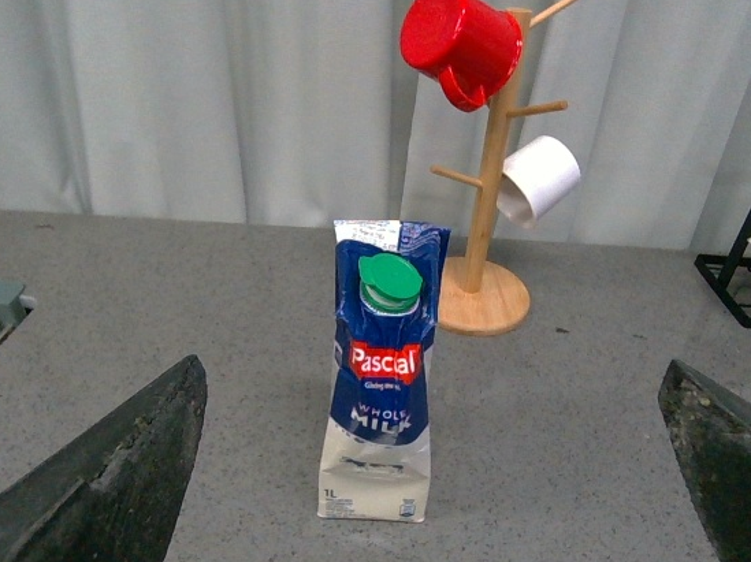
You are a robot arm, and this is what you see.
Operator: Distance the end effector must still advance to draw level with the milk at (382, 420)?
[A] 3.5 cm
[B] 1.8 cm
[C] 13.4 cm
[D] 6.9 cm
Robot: [C]
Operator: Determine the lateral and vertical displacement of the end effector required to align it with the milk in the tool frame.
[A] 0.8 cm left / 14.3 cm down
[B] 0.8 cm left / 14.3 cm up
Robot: [A]
